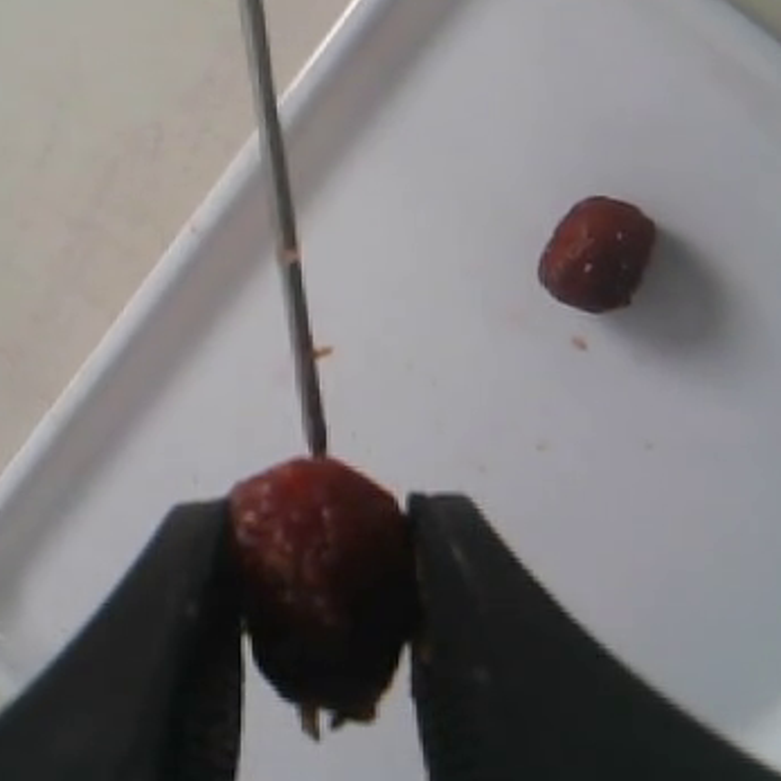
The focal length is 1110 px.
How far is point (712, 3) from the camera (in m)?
0.230
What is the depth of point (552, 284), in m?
0.240
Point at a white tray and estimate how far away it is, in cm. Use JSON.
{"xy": [766, 487], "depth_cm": 24.5}
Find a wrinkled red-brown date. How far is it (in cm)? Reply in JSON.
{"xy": [320, 536], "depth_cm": 11.0}
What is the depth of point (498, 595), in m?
0.092
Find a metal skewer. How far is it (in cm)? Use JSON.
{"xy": [291, 246], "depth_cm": 27.4}
